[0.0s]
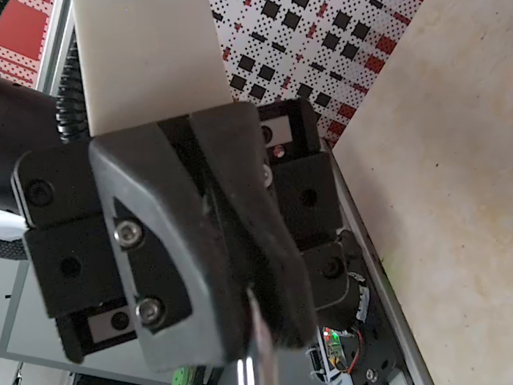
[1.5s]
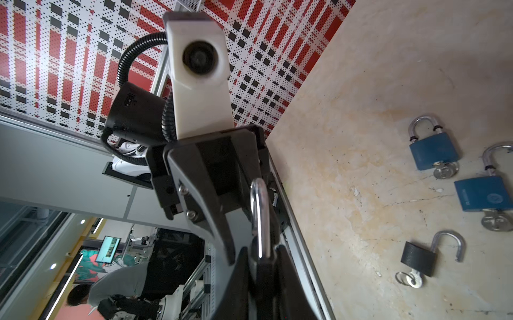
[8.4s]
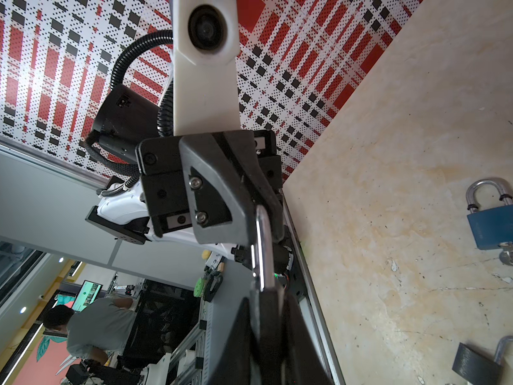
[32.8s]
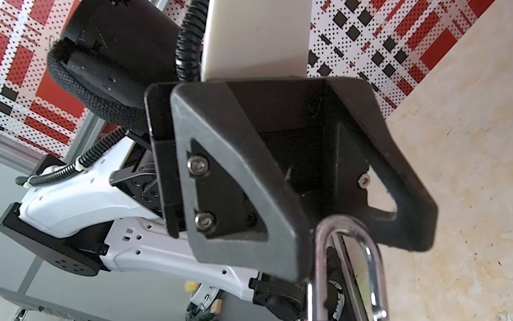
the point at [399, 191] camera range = 103 millimeters.
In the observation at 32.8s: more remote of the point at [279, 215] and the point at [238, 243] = The point at [238, 243].
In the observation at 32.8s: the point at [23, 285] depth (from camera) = 911 millimeters.
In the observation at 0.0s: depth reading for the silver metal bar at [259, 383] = 74 millimeters.
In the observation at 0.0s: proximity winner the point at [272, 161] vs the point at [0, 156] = The point at [272, 161].
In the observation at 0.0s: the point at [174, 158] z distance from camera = 115 millimeters.
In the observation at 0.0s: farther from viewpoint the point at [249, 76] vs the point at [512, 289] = The point at [249, 76].
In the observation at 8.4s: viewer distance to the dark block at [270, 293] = 72 millimeters.
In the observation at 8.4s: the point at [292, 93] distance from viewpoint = 632 millimeters.
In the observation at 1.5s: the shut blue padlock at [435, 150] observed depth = 250 millimeters.
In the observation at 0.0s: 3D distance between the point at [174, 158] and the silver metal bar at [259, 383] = 59 millimeters.
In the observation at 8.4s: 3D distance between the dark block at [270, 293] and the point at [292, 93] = 647 millimeters.
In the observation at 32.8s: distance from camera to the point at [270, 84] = 146 millimeters.
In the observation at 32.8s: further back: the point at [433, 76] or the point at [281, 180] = The point at [433, 76].
